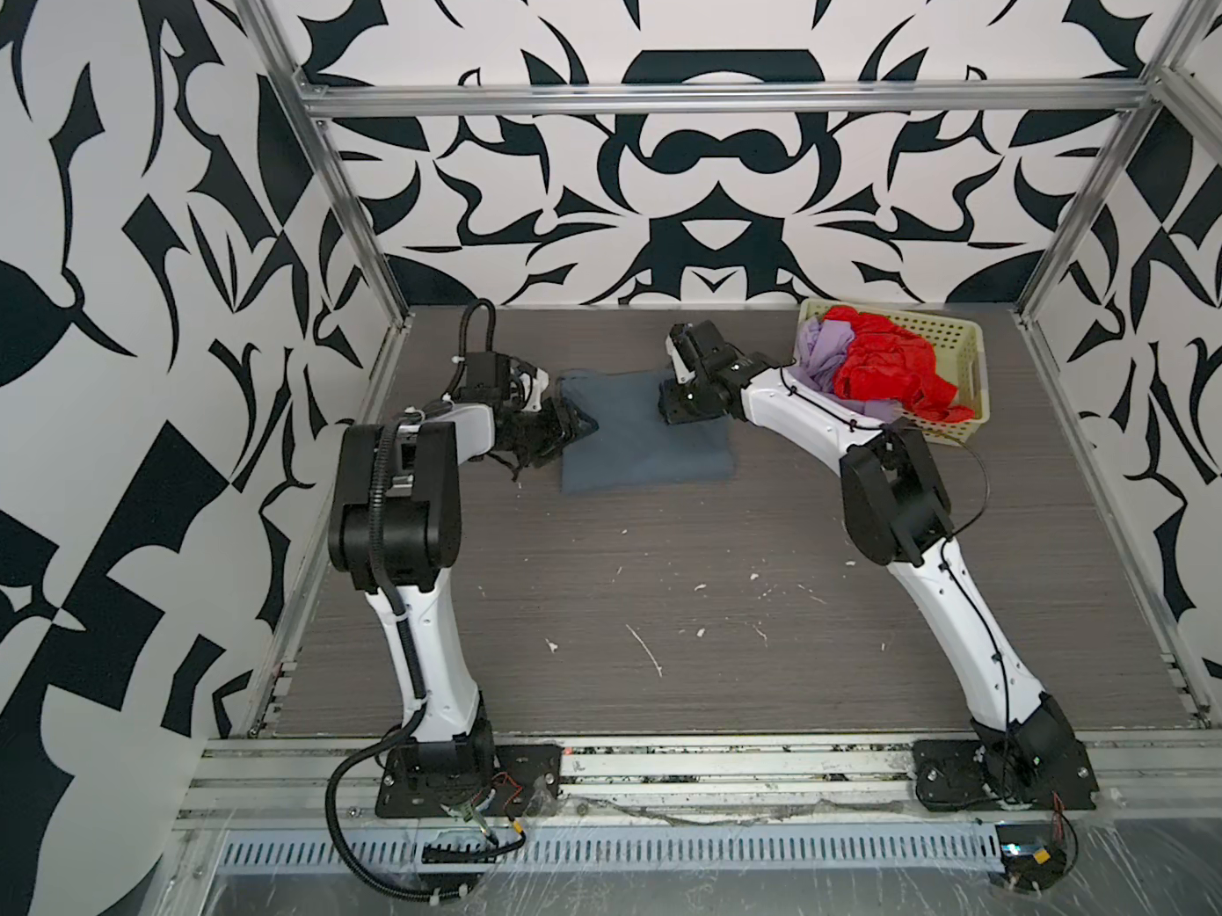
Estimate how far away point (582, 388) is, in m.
1.081
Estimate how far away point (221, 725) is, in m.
0.811
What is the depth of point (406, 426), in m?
0.604
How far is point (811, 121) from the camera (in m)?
1.006
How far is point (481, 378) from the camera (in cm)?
86.4
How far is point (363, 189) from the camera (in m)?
1.085
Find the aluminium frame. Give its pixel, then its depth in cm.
(274, 779), 76.5 cm
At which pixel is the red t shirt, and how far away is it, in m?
(883, 362), 1.003 m
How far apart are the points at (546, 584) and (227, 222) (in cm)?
61.7
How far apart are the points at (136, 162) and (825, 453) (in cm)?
78.6
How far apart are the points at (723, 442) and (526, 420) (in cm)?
30.0
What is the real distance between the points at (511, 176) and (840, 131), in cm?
52.0
